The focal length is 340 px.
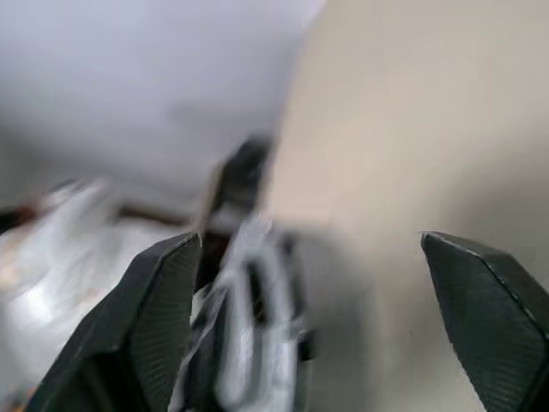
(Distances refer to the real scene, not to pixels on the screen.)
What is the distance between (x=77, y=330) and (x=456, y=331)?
8.6cm

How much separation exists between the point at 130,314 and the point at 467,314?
0.074 metres

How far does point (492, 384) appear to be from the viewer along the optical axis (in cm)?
7.1

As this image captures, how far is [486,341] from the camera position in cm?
7.2

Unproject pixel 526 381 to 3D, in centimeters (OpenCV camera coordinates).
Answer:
(4.7, 3.2, 6.2)

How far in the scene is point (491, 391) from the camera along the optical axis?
0.071 metres

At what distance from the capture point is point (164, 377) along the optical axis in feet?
0.235

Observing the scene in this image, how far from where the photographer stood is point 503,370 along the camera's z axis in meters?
0.068

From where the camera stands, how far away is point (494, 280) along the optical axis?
69 mm

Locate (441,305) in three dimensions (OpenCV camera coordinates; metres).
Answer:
(0.047, 0.027, 0.093)

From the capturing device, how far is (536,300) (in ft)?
0.207

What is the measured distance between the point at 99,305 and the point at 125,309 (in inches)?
0.41

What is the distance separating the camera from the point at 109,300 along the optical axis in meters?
0.065

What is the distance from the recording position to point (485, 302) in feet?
0.237

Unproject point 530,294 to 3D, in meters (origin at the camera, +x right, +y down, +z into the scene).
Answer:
(0.050, 0.017, 0.064)
